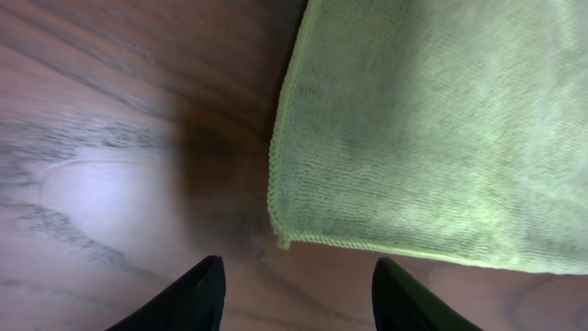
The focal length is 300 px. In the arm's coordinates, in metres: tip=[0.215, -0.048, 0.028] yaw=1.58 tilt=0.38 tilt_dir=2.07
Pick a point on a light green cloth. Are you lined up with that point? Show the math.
Light green cloth: at (429, 155)
Going straight down, the gripper lands at: (263, 216)
Offset right in the picture ≈ 0.086 m
Offset up in the picture ≈ 0.023 m
Picture right, in the arm's axes = (cos(yaw), sin(yaw)) = (cos(1.58), sin(1.58)) = (-0.009, 1.000)
Picture up, in the arm's axes = (-sin(yaw), cos(yaw)) = (-1.000, -0.009)
Move = offset right × picture right + offset up × picture up = 0.086 × (-0.009, 1.000) + 0.023 × (-1.000, -0.009) = (-0.024, 0.086) m
Target = tip + move = (0.215, -0.048) + (-0.024, 0.086) = (0.191, 0.038) m
Length of the move = √((-0.024)² + 0.086²) = 0.089 m
Lined up (within 0.02 m)? 0.089 ≥ 0.02, so no
